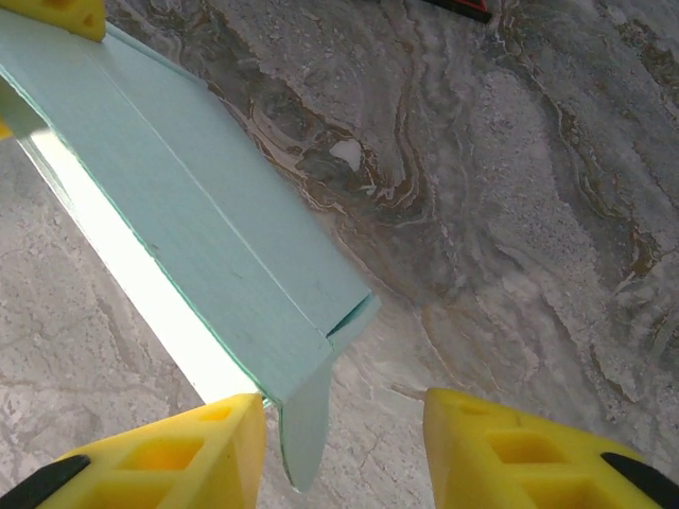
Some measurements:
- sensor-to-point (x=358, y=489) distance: 21.8 centimeters
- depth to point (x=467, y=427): 7.2 centimeters
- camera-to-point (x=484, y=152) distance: 27.0 centimeters
